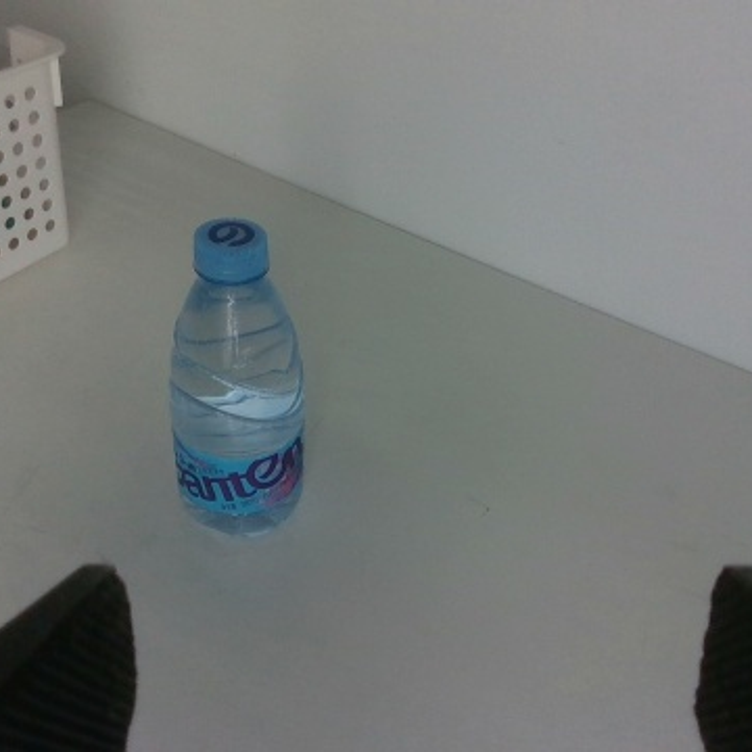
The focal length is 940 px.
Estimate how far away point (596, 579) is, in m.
0.471
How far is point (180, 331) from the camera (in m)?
0.415
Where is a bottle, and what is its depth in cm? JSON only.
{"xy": [237, 372], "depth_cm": 40.9}
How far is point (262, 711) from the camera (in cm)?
40.8
